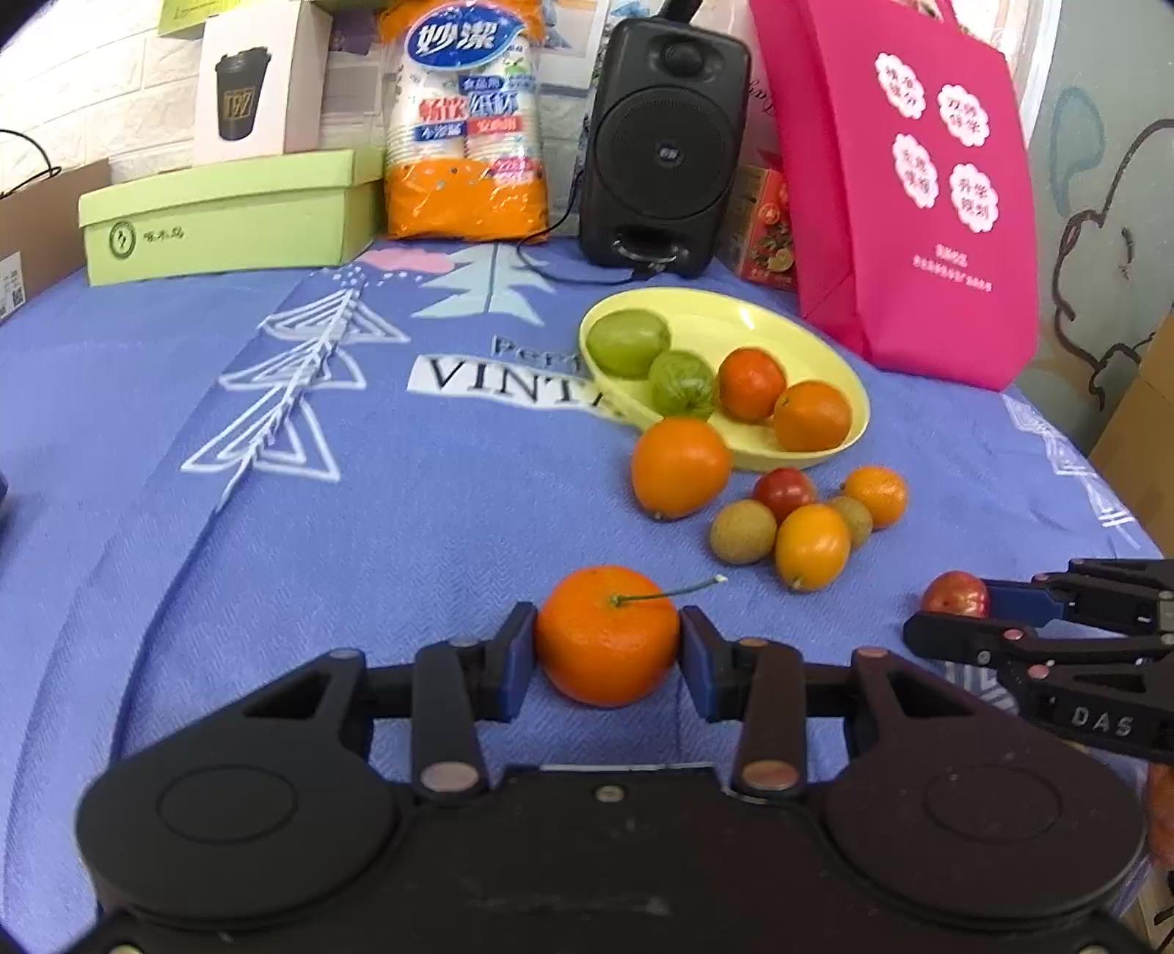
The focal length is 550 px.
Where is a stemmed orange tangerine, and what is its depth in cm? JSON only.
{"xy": [607, 633], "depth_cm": 13.0}
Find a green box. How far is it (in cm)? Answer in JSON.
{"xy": [221, 217], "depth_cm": 31.3}
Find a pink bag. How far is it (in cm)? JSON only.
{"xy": [903, 184], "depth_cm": 37.0}
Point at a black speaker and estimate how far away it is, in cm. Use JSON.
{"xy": [661, 147], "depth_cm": 38.3}
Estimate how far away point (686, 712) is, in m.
0.158
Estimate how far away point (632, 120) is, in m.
0.369
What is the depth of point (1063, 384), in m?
0.778
